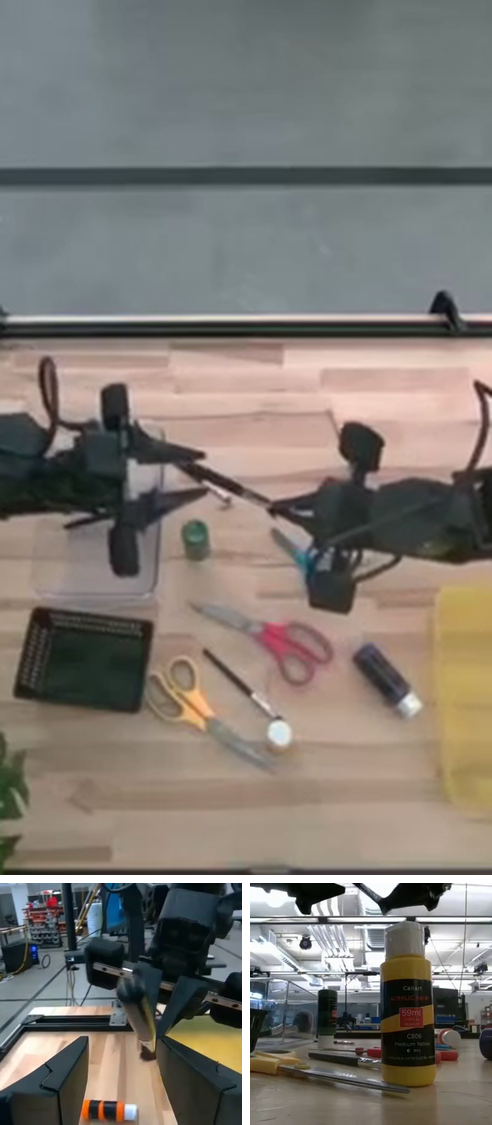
find the forward offset of the blurred brush at 139,1014 from the fingertips along the gripper's pointing direction
27 mm
Could you tell me the side and height adjustment to line the gripper up with the blurred brush at 139,1014?
Right: 11 mm, then up: 5 mm
Relative to the gripper, how far over to the left or right is the orange-banded paint pot at 107,1109?
Left: 4 mm
How big a vertical shift, in the tool frame, aims the gripper at the orange-banded paint pot at 107,1109?
(A) up: 251 mm (B) down: 251 mm
(B)
